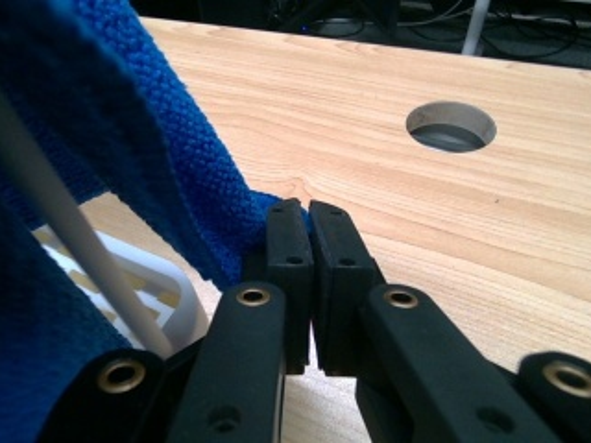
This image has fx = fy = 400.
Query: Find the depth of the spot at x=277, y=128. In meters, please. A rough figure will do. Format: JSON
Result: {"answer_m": 0.26}
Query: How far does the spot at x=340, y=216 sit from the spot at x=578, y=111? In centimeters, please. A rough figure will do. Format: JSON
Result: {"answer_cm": 22}
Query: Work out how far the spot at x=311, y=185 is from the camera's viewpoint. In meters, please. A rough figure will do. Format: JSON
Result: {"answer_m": 0.22}
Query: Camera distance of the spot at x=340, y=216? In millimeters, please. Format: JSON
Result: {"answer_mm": 104}
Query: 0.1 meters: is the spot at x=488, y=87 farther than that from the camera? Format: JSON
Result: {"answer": true}
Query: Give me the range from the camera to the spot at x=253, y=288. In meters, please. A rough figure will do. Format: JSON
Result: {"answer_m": 0.07}
